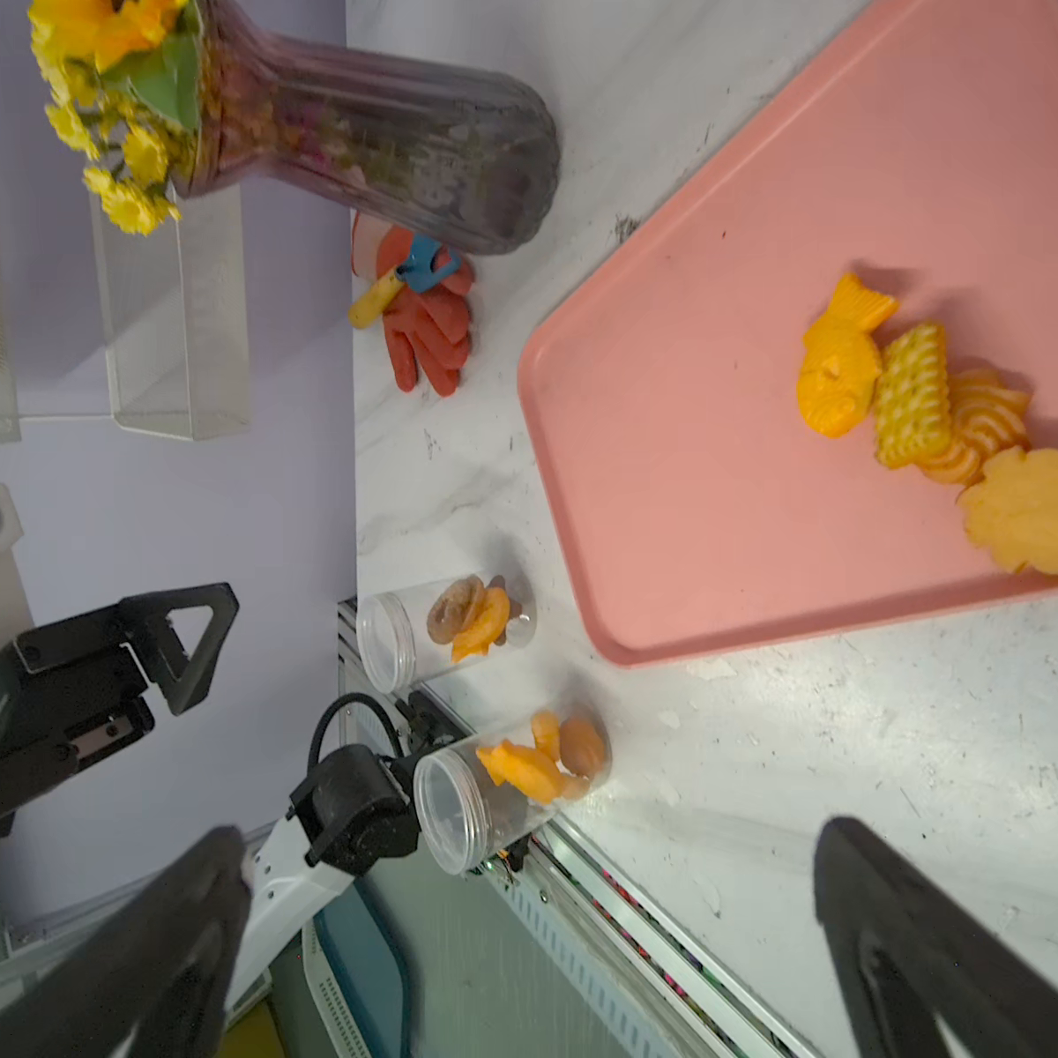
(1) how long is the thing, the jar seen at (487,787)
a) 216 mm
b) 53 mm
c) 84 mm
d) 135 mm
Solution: d
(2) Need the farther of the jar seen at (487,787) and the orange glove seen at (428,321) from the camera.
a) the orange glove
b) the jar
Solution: a
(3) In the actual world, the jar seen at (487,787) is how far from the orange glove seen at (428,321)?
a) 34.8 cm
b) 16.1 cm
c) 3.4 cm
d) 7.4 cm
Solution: a
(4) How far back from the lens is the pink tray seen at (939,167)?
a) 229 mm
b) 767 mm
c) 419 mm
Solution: a
